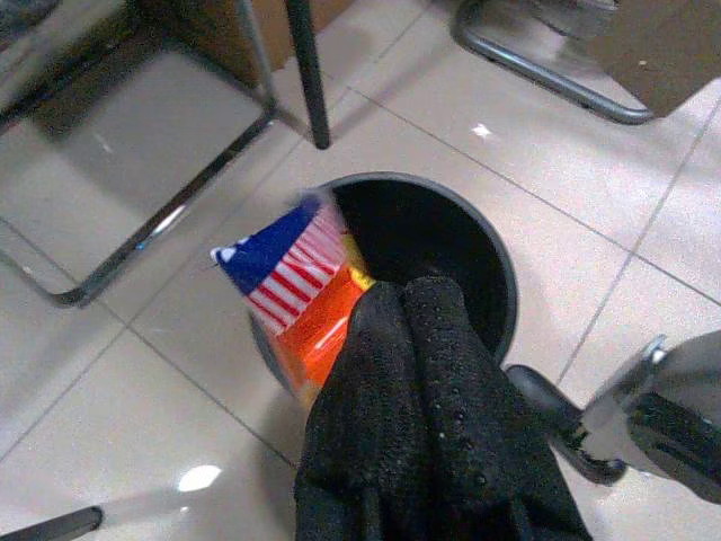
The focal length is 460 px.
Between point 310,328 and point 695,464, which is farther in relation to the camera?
point 695,464

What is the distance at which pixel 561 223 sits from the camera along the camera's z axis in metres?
0.763

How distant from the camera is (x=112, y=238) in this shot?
2.451 feet

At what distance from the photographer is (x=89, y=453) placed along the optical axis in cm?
63.2

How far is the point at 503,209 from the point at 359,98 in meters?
0.338

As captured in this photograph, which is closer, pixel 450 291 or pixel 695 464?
pixel 450 291

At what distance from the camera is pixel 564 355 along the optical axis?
679 millimetres

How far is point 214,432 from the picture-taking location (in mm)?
644

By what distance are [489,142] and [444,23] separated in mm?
300

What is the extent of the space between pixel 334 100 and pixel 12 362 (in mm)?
679

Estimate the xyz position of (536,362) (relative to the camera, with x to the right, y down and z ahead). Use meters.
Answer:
(0.253, 0.141, 0.675)

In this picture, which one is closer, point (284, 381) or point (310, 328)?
point (310, 328)

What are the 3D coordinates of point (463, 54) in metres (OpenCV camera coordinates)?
(0.190, -0.421, 0.893)

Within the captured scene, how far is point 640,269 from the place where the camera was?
73.5 cm

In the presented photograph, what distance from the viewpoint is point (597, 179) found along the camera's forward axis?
795mm

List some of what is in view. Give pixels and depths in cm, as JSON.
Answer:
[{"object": "striped orange snack wrapper", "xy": [295, 295], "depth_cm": 11.7}]

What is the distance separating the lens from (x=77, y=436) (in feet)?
2.101

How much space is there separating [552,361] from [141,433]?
0.609 metres
